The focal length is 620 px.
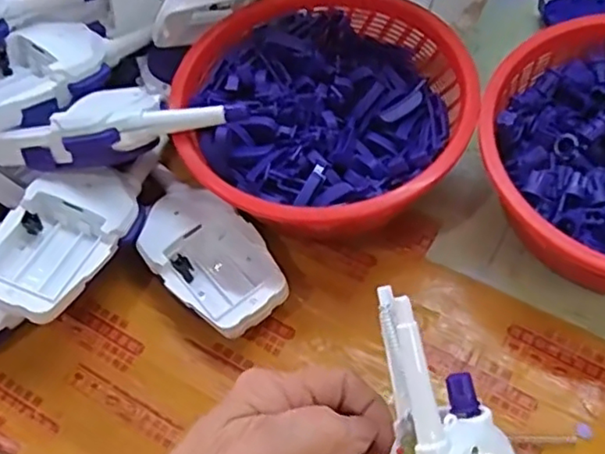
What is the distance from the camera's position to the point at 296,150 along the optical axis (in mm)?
381

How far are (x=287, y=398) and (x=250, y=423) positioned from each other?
25 mm

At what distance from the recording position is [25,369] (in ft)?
1.276

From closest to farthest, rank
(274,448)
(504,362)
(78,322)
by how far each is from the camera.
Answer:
(274,448), (504,362), (78,322)

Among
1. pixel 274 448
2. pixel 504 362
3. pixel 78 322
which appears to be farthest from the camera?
pixel 78 322

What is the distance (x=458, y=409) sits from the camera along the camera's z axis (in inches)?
10.96

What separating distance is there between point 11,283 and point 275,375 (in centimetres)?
16.8

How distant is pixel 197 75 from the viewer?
0.407 metres

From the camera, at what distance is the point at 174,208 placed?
0.400 m

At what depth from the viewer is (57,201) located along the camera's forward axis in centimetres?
38.3

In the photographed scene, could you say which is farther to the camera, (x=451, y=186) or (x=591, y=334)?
(x=451, y=186)

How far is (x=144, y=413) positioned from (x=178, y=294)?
0.237ft

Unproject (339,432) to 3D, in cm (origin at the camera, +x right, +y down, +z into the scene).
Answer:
(1.6, 8.8, 26.7)

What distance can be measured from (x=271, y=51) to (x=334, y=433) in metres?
0.258

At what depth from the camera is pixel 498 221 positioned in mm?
408

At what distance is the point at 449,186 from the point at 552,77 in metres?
0.094

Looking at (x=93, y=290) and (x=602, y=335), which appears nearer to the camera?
(x=602, y=335)

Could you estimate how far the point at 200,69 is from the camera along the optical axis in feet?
1.339

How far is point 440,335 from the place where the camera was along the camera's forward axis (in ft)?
1.231

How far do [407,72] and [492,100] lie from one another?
0.080 meters

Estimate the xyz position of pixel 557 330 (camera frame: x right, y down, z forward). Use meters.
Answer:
(0.153, 0.062, 0.370)

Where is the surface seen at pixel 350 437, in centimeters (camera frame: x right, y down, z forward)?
(2.1, 9.2, 27.1)
